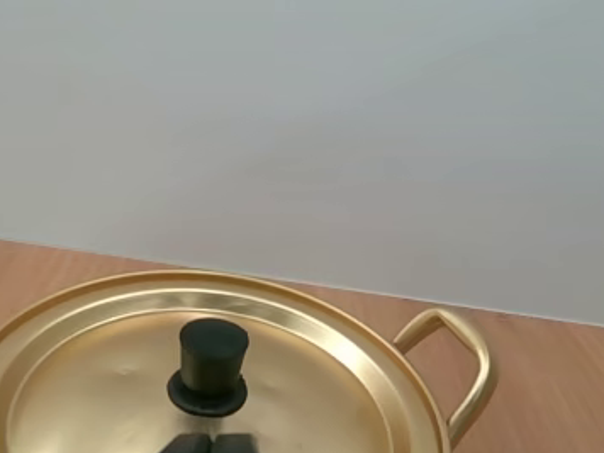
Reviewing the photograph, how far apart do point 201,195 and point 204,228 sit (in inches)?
0.89

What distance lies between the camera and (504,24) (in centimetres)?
37.1

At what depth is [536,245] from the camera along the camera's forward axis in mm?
436

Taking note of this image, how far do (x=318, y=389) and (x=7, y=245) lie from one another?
0.27 meters

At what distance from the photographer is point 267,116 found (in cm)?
39.0

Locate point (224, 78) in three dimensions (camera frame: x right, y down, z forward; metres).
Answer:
(-0.043, -0.082, 0.379)

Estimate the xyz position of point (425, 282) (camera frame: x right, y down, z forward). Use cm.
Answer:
(8.3, 3.8, 44.6)

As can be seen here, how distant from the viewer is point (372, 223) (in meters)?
0.42

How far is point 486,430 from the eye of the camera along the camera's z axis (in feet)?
1.11

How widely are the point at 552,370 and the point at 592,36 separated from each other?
195 millimetres

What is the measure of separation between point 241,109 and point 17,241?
0.558 ft

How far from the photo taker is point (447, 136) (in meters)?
0.40

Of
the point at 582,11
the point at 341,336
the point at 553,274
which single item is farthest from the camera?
the point at 553,274

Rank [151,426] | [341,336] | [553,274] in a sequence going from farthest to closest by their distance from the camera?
[553,274] → [341,336] → [151,426]

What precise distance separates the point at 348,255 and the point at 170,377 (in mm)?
219

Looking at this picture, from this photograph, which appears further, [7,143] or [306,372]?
[7,143]

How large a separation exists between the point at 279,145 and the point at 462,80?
0.362 feet

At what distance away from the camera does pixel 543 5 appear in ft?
1.21

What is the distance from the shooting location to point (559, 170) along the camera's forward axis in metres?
0.41

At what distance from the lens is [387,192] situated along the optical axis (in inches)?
16.34

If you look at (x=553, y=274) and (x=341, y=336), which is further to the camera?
(x=553, y=274)

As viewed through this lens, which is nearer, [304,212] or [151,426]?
[151,426]

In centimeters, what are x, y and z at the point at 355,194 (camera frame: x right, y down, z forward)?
(3.3, -1.9, 41.5)
